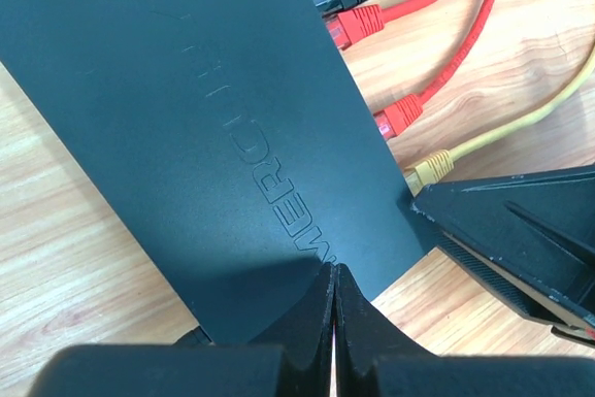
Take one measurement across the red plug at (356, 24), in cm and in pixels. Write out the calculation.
Actual size ~ 1.2 cm
Opposite edges: (350, 11), (363, 37)
Apparent size = sqrt((363 - 350)**2 + (37 - 11)**2) = 29 px
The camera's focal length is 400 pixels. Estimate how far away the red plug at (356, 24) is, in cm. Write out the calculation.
Distance from the camera = focal length * actual size / apparent size = 400 * 1.2 / 29 = 16.6 cm
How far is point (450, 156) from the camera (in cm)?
19.4
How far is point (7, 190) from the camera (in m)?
0.13
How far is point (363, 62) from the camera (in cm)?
18.9
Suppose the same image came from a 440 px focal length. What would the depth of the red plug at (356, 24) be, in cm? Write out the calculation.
Distance from the camera = focal length * actual size / apparent size = 440 * 1.2 / 29 = 18.2 cm
